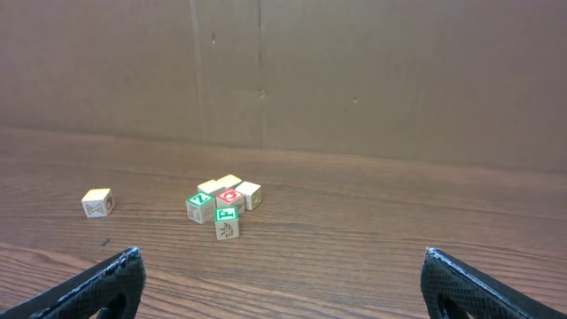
Operator: Would a 2cm slot accommodate the green-marked cube located at (201, 203) widthwise?
Robot: no
Operator: What's the distance from my viewpoint to the block located at (97, 200)? Measure in cm. Roughly is fine. Leave out the unit.
Robot: 41
Operator: Where along the depth axis is the green-marked cube located at (201, 203), counting from the camera? Measure in cm. Roughly is fine. Leave out the unit.
Robot: 40
